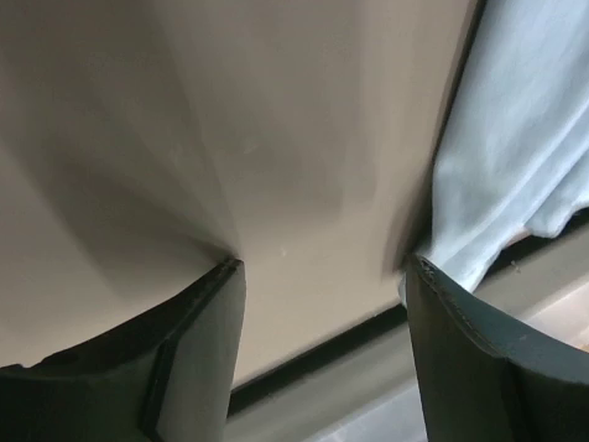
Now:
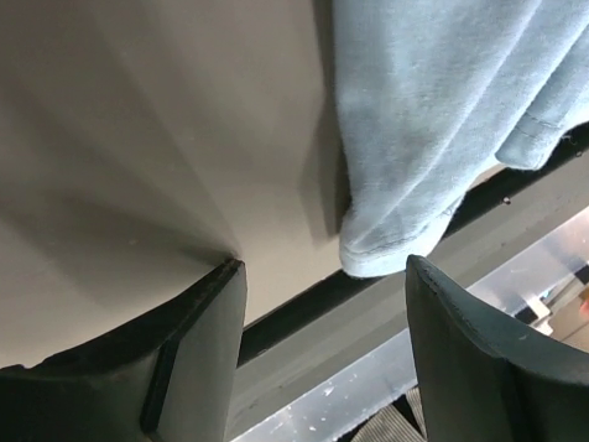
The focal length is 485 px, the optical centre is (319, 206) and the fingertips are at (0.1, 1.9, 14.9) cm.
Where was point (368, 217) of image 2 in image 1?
[440, 255]
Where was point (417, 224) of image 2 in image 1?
[468, 268]
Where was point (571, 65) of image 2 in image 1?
[586, 160]
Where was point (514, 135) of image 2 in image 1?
[540, 209]
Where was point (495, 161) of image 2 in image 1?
[523, 229]
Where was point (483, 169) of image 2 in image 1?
[515, 233]
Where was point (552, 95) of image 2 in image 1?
[571, 181]
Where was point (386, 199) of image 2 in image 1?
[457, 243]
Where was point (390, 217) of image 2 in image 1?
[452, 258]
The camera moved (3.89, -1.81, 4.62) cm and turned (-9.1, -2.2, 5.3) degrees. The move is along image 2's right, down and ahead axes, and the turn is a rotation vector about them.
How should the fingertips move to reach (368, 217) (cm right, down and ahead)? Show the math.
In image 1: (440, 255)
Lens distortion: small
Corrected for the turn = (440, 255) rotated by (9.1, 2.2, -5.3) degrees = (460, 166)
Disparity in x = 460 - 368 = 92 px
Pixels from centre = 460 - 319 = 141 px
Depth = (focal length * move right - pixels from centre * move ahead) / disparity = (485 * 3.89 - 141 * 4.62) / 92 = (1886.65 - 651.42) / 92 = 1235.23 / 92 = 13.4 cm
Right of the camera = (x - centre x) * depth / focal length = (368 - 319) * 13.4 / 485 = 1.4 cm
Down from the camera = (y - centre y) * depth / focal length = (217 - 206) * 13.4 / 485 = 0.3 cm
Offset = (right, down, depth) - fingertips = (1.4, 0.3, 13.4) - (0.1, 1.9, 14.9) = (1.3, -1.6, -1.5) cm
If I closed now, would that point be between the fingertips? no
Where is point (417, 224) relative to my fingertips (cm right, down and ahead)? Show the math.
In image 1: (468, 268)
Lens distortion: small
Corrected for the turn = (468, 268) rotated by (9.1, 2.2, -5.3) degrees = (489, 176)
Disparity in x = 489 - 417 = 72 px
Pixels from centre = 489 - 319 = 170 px
Depth = (focal length * move right - pixels from centre * move ahead) / disparity = (485 * 3.89 - 170 * 4.62) / 72 = (1886.65 - 785.4) / 72 = 1101.25 / 72 = 15.3 cm
Right of the camera = (x - centre x) * depth / focal length = (417 - 319) * 15.3 / 485 = 3.1 cm
Down from the camera = (y - centre y) * depth / focal length = (224 - 206) * 15.3 / 485 = 0.6 cm
Offset = (right, down, depth) - fingertips = (3.1, 0.6, 15.3) - (0.1, 1.9, 14.9) = (3.0, -1.3, 0.4) cm
If I closed now, would that point be between the fingertips? maybe
